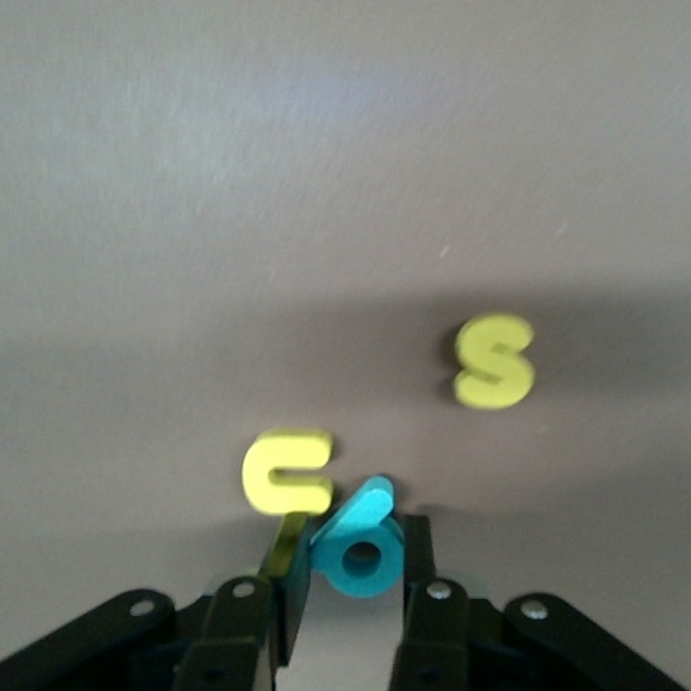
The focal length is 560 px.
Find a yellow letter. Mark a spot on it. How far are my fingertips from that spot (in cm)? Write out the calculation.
Where the fingertips would meet: pixel (358, 550), depth ≈ 16.4 cm
Yellow letter: pixel (274, 490), depth ≈ 15.6 cm
Ahead = object depth - fingertip depth = 15.6 - 16.4 = -0.8 cm
Right of the fingertips ≈ -2.3 cm
Down from the fingertips ≈ -2.0 cm
Total distance = √(ahead² + right² + down²) = √((-0.8)² + (-2.3)² + (-2.0)²) = 3.2 cm
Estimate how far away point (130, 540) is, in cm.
16.8
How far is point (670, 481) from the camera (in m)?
0.163
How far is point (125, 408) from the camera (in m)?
0.160
